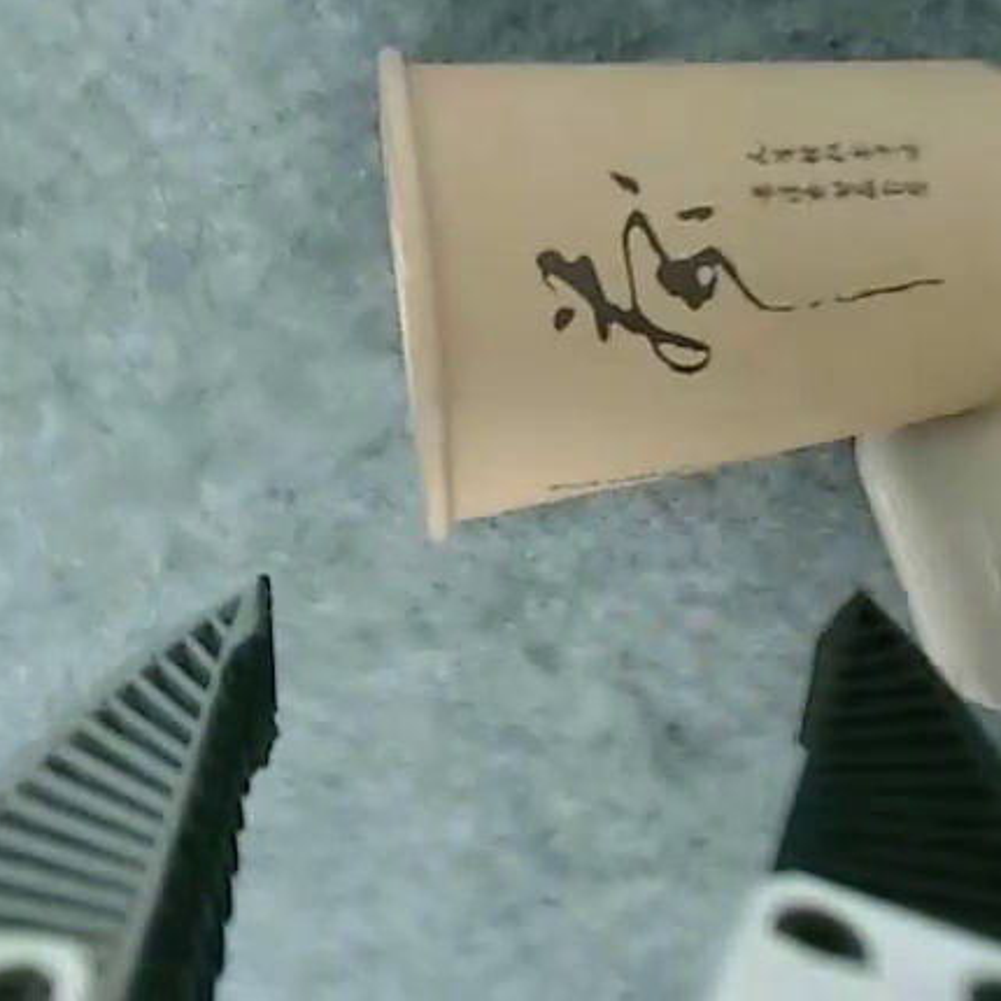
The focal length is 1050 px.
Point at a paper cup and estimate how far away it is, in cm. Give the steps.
Location: (669, 268)
Edge pixels: (711, 66), (751, 455)
Size in pixels = √((751 - 711)² + (455 - 66)²) = 391 px
Physical size ≈ 5.0 cm
Distance from the camera = focal length · physical size / size in pixels = 1050 · 5.0 / 391 = 13.4 cm
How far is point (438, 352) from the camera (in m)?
0.12
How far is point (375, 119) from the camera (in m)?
0.19
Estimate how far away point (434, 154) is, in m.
0.12
